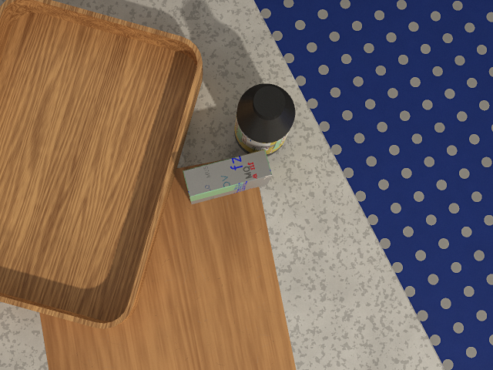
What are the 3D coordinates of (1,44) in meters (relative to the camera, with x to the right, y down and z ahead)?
(-0.267, -0.154, 0.817)

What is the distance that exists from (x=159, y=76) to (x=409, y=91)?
0.819 meters

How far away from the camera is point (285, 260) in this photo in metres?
0.816

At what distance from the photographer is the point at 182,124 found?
0.785m

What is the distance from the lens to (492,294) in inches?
58.24

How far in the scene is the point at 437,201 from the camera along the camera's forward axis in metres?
1.499

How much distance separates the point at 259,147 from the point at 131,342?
0.248m

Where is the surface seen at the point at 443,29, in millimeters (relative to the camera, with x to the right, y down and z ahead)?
(408, -322, 1548)

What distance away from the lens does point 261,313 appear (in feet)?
2.646

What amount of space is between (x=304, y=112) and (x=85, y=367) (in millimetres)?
365

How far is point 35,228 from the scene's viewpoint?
0.805m

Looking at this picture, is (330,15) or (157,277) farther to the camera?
(330,15)

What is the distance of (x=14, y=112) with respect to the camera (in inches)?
32.31

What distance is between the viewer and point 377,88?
5.003 ft

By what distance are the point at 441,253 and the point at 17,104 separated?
94.8cm

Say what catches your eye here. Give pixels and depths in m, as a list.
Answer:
- box (227, 176): 0.754 m

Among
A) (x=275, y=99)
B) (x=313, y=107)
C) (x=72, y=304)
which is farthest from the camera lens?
(x=313, y=107)

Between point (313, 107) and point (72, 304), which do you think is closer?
point (72, 304)
